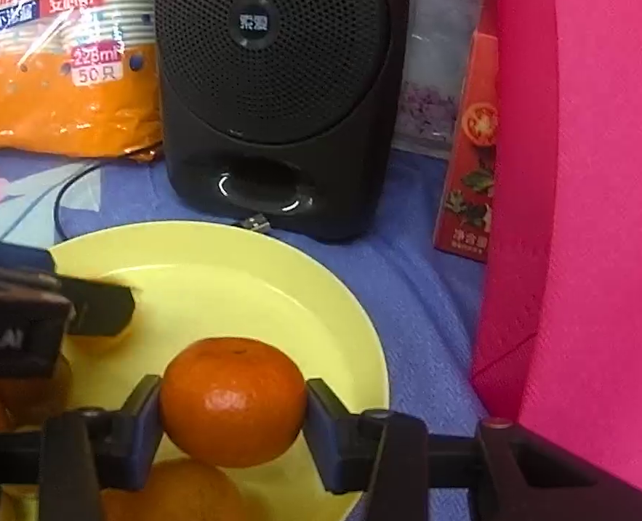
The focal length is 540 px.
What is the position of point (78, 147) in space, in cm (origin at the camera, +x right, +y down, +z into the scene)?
(-16.3, -7.8, 33.7)

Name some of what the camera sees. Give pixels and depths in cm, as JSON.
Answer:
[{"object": "mandarin", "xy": [234, 402], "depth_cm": 11.6}]

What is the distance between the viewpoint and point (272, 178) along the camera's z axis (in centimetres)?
29.2

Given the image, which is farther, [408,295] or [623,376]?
[408,295]

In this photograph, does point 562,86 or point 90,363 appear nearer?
point 562,86

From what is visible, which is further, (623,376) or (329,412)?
(623,376)

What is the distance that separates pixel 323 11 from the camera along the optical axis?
23.1cm

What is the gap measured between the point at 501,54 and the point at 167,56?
168 mm

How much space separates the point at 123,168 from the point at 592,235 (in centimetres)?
29.9

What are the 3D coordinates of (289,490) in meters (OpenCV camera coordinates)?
(-0.008, 0.076, 0.169)

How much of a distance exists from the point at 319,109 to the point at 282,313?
0.10 metres

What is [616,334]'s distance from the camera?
15.0 centimetres

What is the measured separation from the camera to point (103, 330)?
0.20 metres

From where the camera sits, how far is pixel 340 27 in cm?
23.3

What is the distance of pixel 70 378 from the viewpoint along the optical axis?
19.5cm

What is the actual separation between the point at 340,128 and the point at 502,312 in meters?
0.12

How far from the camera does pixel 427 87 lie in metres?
0.38

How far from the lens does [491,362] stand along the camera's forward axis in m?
0.19
